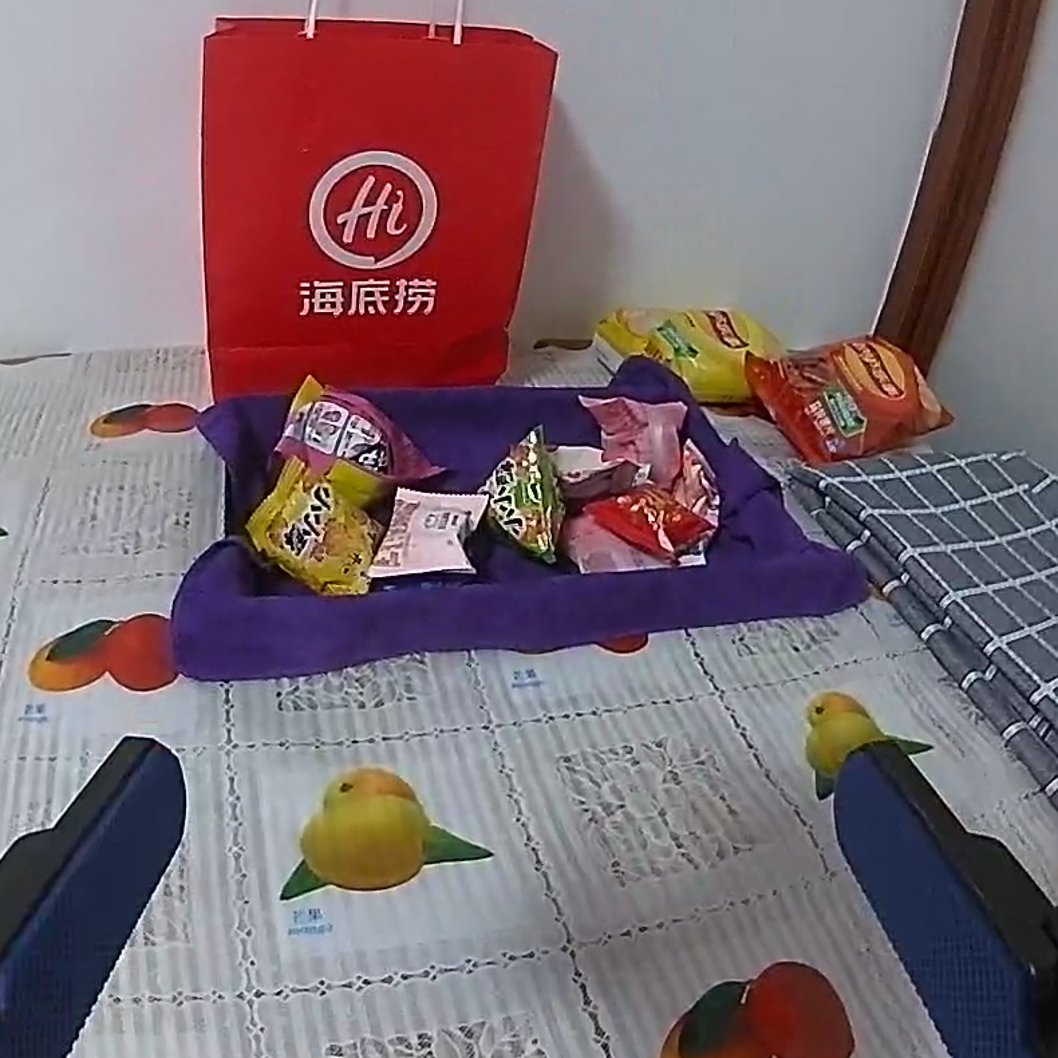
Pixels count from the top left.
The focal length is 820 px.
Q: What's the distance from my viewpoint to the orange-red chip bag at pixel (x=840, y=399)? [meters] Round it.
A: 0.62 meters.
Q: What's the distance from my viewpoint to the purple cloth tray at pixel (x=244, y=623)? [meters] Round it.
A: 0.37 meters.
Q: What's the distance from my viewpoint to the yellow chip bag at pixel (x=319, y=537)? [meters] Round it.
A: 0.41 meters.
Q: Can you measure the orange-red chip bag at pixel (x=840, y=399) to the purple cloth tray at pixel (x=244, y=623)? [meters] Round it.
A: About 0.49 meters apart.
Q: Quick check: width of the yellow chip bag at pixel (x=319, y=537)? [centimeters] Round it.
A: 7 centimeters or so.
